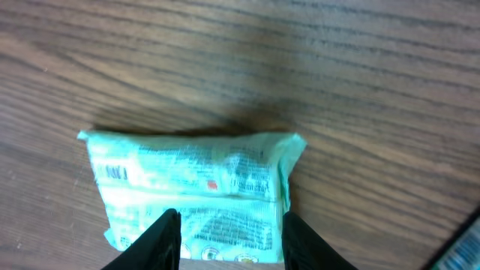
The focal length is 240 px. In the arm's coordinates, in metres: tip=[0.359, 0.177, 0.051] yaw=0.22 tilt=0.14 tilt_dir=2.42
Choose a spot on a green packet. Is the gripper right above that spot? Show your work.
Green packet: pixel (215, 177)
Where the gripper would land: (242, 182)
Gap right in the image ~ -0.015 m
Gap up in the image ~ 0.002 m
Image right, in the arm's axes = (cos(yaw), sin(yaw)) = (cos(0.22), sin(0.22)) = (0.976, 0.218)
Image up, in the arm's axes = (-sin(yaw), cos(yaw)) = (-0.218, 0.976)
Move = gap right * image right + gap up * image up = -0.015 * (0.976, 0.218) + 0.002 * (-0.218, 0.976) = (-0.015, -0.001) m
Goal = tip + move = (0.359, 0.177) + (-0.015, -0.001) = (0.344, 0.176) m
Length of the move = sqrt((-0.015)**2 + (-0.001)**2) = 0.015 m
Lined up (within 0.02 m)? 0.015 < 0.02, so yes
